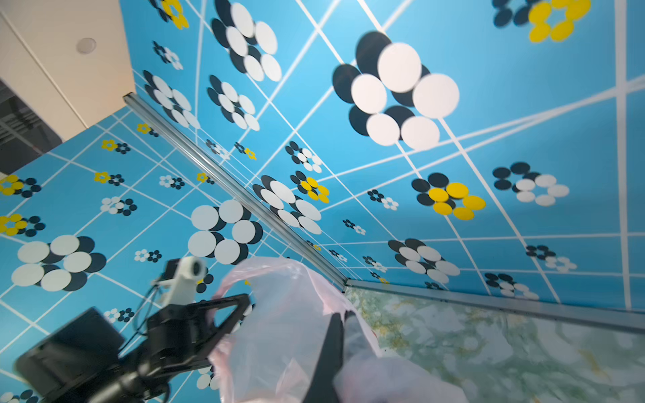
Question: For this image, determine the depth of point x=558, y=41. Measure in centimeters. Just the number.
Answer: 19.9

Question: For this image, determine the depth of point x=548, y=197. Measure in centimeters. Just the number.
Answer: 30.2

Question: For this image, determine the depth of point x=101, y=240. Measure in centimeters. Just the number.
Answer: 60.2

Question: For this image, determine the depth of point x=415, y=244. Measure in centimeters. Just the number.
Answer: 54.1

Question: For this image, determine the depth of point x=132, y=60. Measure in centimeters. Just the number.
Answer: 57.8

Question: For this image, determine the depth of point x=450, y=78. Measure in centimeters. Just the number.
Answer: 26.1

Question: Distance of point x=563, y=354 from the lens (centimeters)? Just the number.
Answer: 36.2

